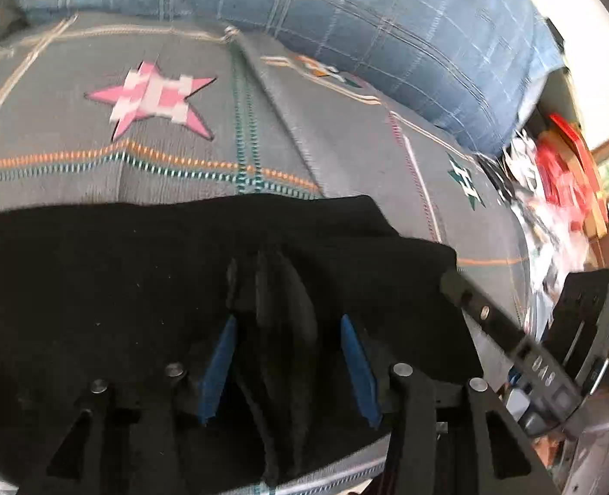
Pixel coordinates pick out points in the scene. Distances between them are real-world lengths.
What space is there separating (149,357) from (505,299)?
0.42 meters

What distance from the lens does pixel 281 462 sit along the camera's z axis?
9.5 cm

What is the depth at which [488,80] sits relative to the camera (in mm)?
373

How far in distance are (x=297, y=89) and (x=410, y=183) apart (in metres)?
0.15

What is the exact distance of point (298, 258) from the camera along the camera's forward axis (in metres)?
0.13

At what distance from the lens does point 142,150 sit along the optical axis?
0.13 metres

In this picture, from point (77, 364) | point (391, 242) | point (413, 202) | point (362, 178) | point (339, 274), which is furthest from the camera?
point (413, 202)

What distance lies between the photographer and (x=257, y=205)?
0.14m

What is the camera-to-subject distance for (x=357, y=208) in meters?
0.17

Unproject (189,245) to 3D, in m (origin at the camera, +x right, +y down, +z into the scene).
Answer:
(-0.053, -0.001, 0.115)

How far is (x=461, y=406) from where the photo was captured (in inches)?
2.49

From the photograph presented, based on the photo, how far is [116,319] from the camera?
3.55 inches

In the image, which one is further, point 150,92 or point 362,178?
point 362,178

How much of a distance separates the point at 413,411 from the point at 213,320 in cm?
8.7

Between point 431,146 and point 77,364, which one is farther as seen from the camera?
point 431,146

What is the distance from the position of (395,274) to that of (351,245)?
33mm

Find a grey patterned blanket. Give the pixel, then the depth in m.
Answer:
(345, 140), 0.225 m

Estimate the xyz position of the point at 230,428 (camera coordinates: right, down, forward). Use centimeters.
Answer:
(-3.2, 8.1, 9.6)
